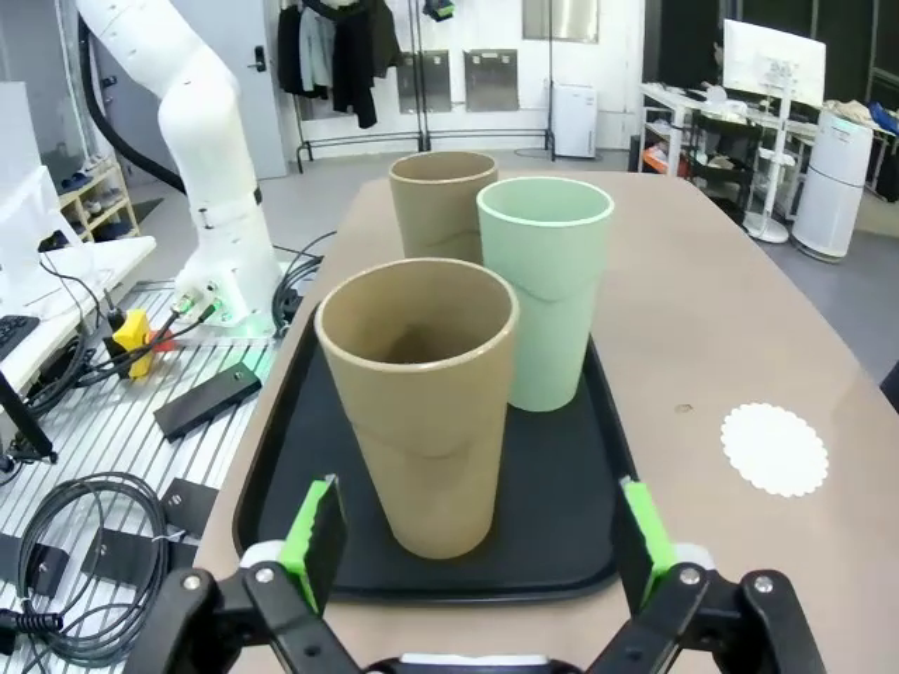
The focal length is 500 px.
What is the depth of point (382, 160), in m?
3.94
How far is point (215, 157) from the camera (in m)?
0.59
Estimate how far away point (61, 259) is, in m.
0.94
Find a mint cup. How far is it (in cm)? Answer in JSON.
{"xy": [544, 225], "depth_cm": 27.4}
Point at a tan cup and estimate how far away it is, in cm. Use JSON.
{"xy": [416, 333], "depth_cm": 26.9}
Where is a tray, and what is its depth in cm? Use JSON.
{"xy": [548, 548], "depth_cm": 28.8}
